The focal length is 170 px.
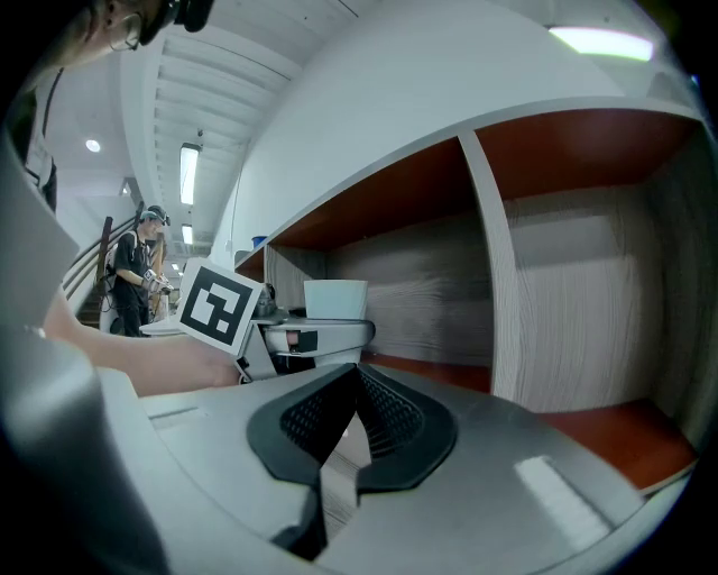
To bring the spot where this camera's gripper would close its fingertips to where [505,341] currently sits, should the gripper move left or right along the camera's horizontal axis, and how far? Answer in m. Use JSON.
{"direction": "right", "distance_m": 0.084}

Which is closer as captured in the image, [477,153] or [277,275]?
[477,153]

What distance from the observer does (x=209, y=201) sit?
7.008ft

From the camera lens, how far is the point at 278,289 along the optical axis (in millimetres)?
283

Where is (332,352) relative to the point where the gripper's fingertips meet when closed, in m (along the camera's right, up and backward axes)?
(-0.019, -0.013, -0.048)

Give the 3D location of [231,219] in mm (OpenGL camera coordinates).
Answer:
(-1198, 598, -1312)

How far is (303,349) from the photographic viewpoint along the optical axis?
0.143 meters

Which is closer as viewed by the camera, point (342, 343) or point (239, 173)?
point (342, 343)

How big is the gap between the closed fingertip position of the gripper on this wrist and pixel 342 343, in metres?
0.053

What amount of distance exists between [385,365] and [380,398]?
16.7cm

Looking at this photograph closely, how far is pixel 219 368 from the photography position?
0.128m

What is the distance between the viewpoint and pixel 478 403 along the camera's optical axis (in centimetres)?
5.0

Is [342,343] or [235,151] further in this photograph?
[235,151]

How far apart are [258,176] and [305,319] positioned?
3.514ft

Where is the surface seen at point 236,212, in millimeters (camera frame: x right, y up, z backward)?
(-1040, 595, -1183)

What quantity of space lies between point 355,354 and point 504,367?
0.147 metres

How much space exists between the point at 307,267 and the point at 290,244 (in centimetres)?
6.2

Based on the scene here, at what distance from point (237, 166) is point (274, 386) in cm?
251.6

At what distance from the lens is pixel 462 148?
0.082 meters

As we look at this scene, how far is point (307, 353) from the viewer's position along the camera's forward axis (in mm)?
145

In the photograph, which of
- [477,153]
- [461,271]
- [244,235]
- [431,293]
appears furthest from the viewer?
[244,235]

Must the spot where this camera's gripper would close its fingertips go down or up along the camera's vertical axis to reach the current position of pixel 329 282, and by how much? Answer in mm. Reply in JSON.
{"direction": "up", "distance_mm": 54}

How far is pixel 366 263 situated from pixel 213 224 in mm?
4241

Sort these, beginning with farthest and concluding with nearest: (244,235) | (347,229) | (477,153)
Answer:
(244,235), (347,229), (477,153)

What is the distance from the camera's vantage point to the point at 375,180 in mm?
139

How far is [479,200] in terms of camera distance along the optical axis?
0.082 metres

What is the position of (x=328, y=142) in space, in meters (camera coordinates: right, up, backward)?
(-0.088, 0.395, -0.389)
